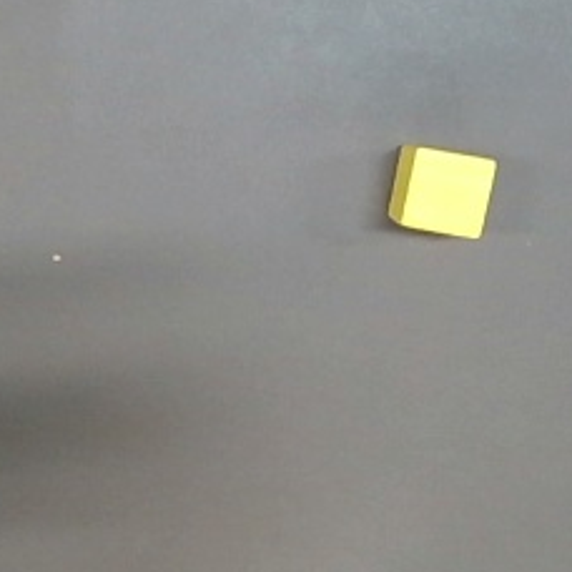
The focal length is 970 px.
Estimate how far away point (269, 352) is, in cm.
65.6
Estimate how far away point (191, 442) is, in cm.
66.9
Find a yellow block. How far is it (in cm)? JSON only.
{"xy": [442, 189], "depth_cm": 58.8}
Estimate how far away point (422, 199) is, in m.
0.59
